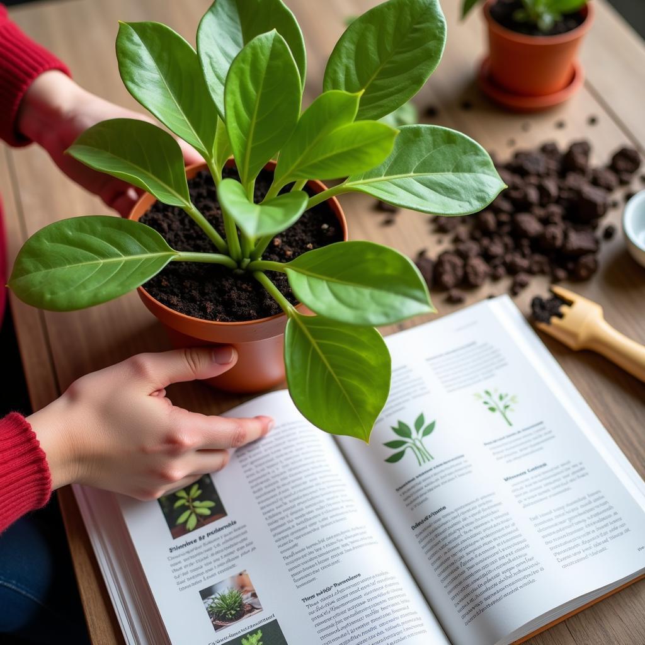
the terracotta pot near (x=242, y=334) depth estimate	695 millimeters
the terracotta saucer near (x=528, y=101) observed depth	980 millimeters
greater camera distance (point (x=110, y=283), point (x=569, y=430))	point (x=569, y=430)
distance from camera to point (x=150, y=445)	720 millimeters
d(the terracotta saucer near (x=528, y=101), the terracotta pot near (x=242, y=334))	447 millimeters
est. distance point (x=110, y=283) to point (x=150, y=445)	142 millimeters
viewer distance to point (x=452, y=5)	1086 millimeters
